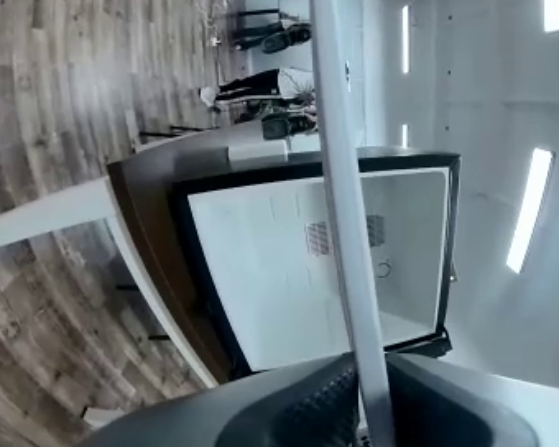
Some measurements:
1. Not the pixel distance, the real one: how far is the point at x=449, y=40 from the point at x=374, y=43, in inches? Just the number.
53.1
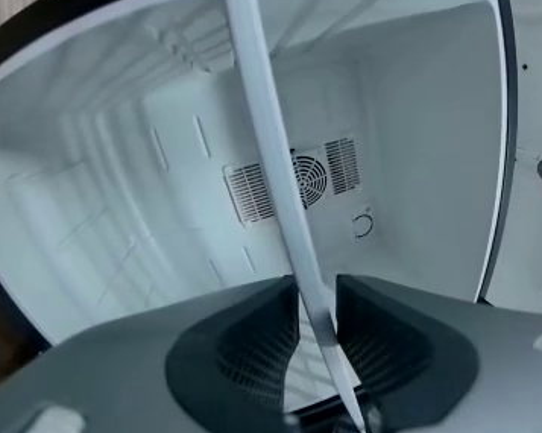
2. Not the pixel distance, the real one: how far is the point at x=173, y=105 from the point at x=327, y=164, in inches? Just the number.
8.7
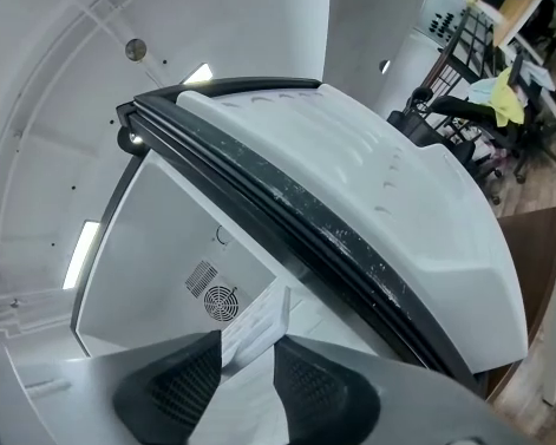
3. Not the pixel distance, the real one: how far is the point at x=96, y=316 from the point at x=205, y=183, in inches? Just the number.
13.5
